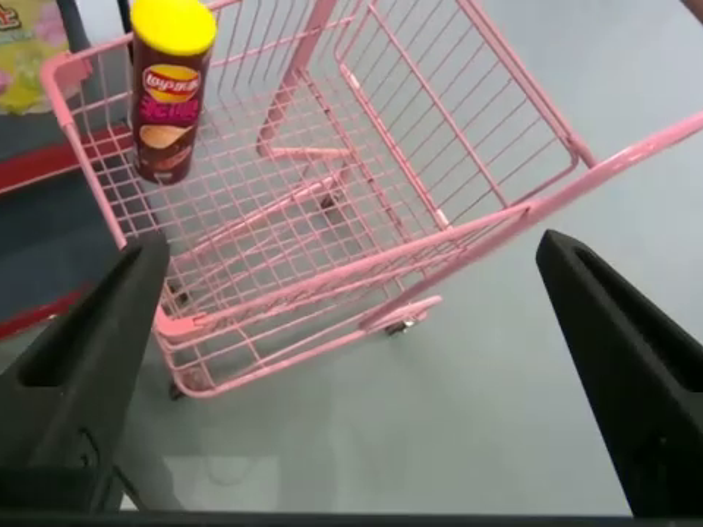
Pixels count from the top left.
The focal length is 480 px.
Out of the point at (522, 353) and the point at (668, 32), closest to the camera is the point at (522, 353).
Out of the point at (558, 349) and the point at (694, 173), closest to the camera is the point at (558, 349).
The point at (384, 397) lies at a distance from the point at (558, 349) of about 0.51 m.
